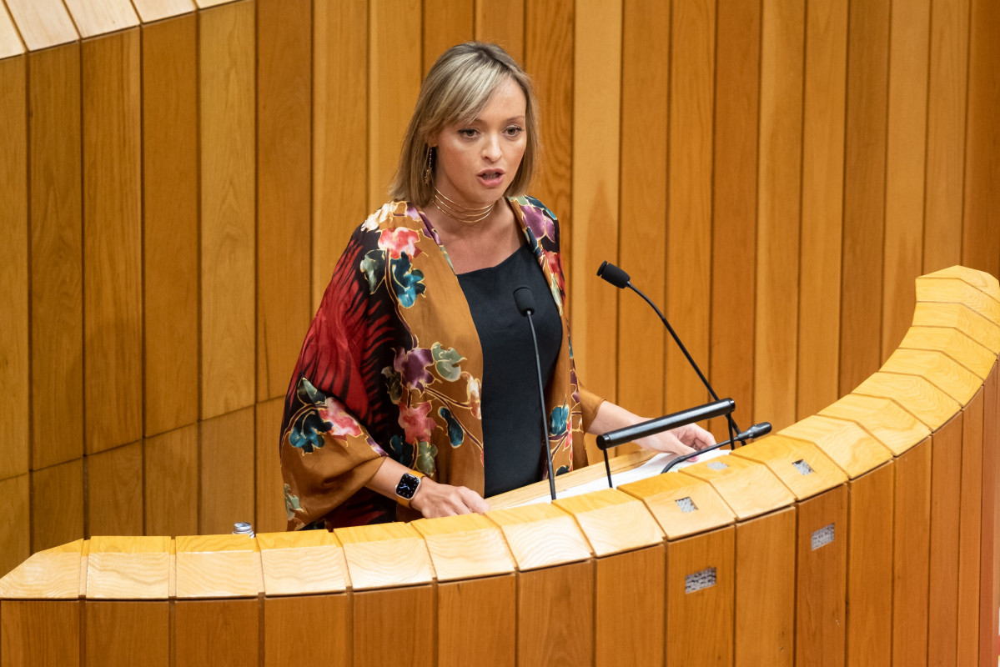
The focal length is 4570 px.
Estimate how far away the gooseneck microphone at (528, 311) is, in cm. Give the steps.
Edges: (518, 287), (555, 495)
True size across the line of sight: about 29.3 cm
Size in the image = sqrt((555 - 518)^2 + (495 - 287)^2) = 211 px
Depth = focal length * true size / size in the image = 4570 * 29.3 / 211 = 634.6 cm
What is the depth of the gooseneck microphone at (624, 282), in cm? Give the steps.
Edges: (598, 268), (717, 397)
True size across the line of sight: about 24.5 cm
Size in the image = sqrt((717 - 598)^2 + (397 - 268)^2) = 176 px
Depth = focal length * true size / size in the image = 4570 * 24.5 / 176 = 636.2 cm
